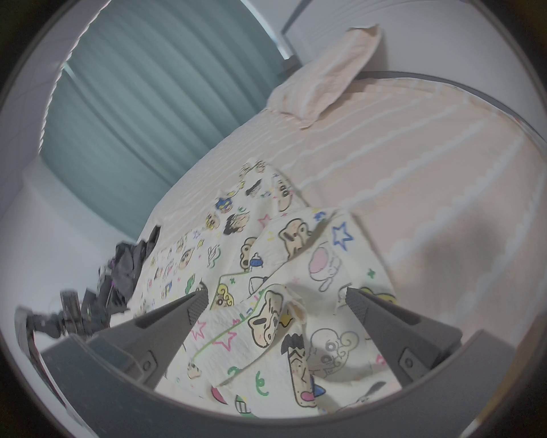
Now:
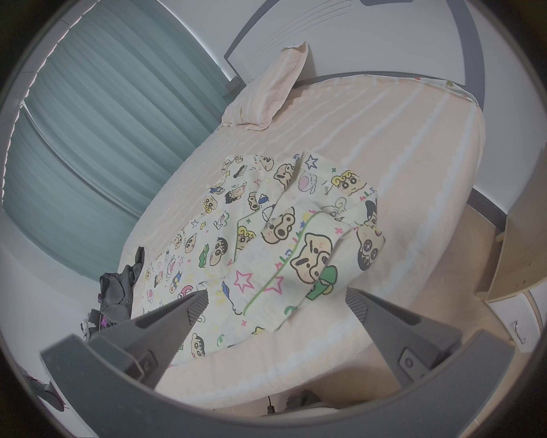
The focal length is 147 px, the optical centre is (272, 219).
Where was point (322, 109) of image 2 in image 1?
[389, 120]
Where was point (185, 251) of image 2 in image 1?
[180, 264]
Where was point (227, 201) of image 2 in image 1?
[226, 230]
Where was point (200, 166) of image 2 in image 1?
[229, 153]
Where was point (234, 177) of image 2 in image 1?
[246, 194]
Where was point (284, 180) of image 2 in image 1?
[291, 246]
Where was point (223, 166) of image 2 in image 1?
[242, 171]
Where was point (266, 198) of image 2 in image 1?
[260, 262]
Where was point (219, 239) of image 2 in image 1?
[201, 282]
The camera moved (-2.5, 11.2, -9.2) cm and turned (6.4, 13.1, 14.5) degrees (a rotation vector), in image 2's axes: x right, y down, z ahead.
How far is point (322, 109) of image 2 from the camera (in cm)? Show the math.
Same point in image 1: (389, 120)
Lens distortion: too large to triangulate
Depth by eye ~ 35.3 cm
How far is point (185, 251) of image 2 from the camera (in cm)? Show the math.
Same point in image 1: (180, 264)
Lens distortion: too large to triangulate
Depth by eye ~ 32.7 cm
